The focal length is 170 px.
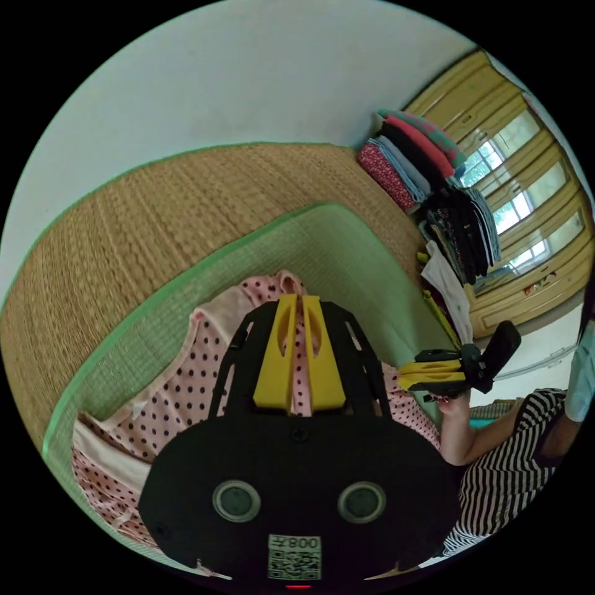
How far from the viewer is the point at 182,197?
262 mm

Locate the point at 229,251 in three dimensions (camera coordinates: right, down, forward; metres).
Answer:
(-0.121, -0.088, 0.277)

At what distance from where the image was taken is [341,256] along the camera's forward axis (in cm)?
39.7

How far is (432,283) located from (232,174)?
28.02 inches

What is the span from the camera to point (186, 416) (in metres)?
0.171

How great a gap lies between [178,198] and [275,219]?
0.690 feet

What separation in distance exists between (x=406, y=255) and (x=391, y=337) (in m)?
0.391

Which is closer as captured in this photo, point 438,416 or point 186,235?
point 186,235

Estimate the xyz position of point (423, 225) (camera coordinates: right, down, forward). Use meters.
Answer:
(0.716, -0.451, 0.809)

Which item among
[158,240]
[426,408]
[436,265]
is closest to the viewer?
[158,240]

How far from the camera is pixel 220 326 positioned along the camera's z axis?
0.192 m

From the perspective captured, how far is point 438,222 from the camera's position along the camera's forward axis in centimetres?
71.6

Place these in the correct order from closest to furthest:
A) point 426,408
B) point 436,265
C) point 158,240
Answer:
point 158,240 → point 426,408 → point 436,265

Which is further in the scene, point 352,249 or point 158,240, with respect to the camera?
point 352,249

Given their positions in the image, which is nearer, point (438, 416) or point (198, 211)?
point (198, 211)

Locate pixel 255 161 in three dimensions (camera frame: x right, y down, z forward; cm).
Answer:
(-13.1, -40.8, 39.6)

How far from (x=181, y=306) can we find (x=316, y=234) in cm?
31.4

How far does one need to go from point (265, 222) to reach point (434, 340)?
643 mm

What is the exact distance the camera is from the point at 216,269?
257 mm

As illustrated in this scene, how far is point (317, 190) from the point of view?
18.50 inches

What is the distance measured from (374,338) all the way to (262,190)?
1.422 feet

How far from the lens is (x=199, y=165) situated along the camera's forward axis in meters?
0.302

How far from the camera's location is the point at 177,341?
0.201m
